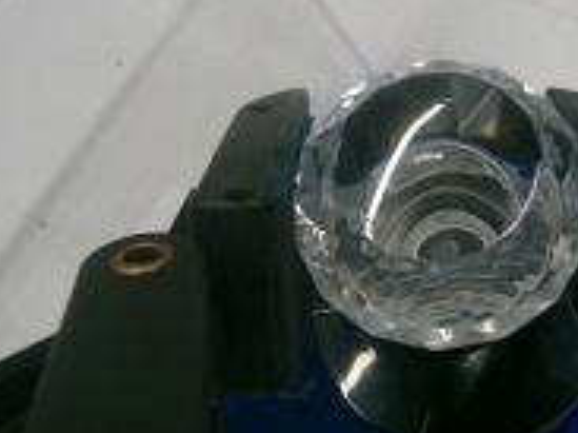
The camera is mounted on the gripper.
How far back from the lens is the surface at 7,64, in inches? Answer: 8.9
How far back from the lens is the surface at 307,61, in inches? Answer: 8.0
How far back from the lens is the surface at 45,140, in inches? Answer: 8.4
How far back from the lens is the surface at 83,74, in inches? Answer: 8.6
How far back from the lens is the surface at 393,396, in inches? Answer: 4.0
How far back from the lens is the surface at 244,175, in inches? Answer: 3.4
